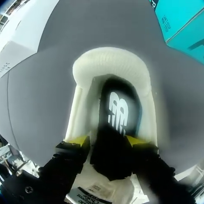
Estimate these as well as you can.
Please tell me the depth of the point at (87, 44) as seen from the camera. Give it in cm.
The point at (87, 44) sits about 15.1 cm away.
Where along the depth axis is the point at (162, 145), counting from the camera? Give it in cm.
About 15.2 cm.
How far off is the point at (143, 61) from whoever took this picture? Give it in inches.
5.5 in.
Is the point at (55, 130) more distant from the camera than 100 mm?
yep
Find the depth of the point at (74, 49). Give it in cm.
The camera is 15.6 cm from the point at (74, 49).
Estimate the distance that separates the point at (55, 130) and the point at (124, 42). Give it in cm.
roughly 23.7 cm
